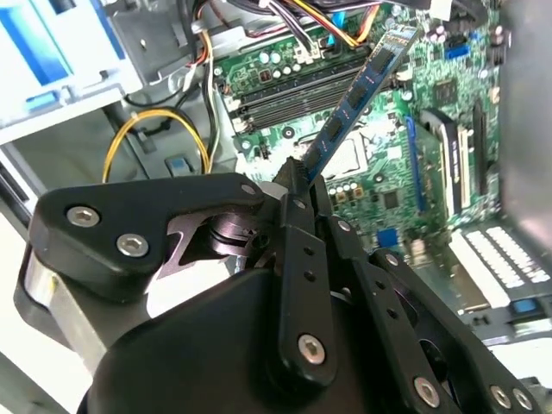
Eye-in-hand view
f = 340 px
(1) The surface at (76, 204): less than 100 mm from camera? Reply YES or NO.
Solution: YES
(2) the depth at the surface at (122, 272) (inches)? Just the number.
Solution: 2.7
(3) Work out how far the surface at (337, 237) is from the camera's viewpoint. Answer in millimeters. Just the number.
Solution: 120
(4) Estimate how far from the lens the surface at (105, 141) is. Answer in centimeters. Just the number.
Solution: 29.9
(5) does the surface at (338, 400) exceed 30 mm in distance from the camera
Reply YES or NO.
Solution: YES
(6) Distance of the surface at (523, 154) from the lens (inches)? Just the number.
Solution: 12.0
